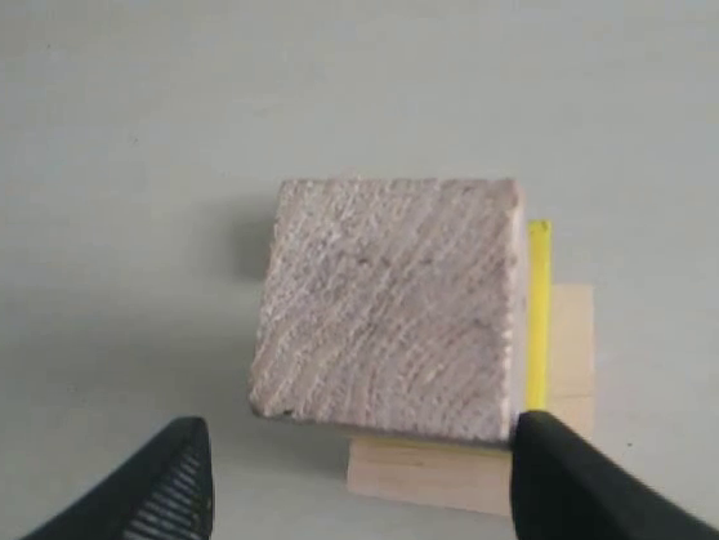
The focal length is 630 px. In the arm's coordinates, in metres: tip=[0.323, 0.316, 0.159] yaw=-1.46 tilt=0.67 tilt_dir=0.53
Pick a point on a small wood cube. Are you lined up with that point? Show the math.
Small wood cube: pixel (394, 327)
Going straight down, the gripper lands at: (447, 455)
Error right in the picture ≈ 0.006 m, after correcting for the viewing angle (in raw pixels, the point is left of the landing spot)
Error up in the picture ≈ 0.026 m
Picture right, in the arm's axes = (cos(yaw), sin(yaw)) = (cos(-1.46), sin(-1.46)) = (0.111, -0.994)
Picture up, in the arm's axes = (-sin(yaw), cos(yaw)) = (0.994, 0.111)
Move = error right × picture right + error up × picture up = 0.006 × (0.111, -0.994) + 0.026 × (0.994, 0.111) = (0.027, -0.003) m
Target = tip + move = (0.323, 0.316) + (0.027, -0.003) = (0.350, 0.313) m
Length of the move = √(0.027² + (-0.003)²) = 0.027 m
Lined up (within 0.02 m)? 0.027 ≥ 0.02, so no
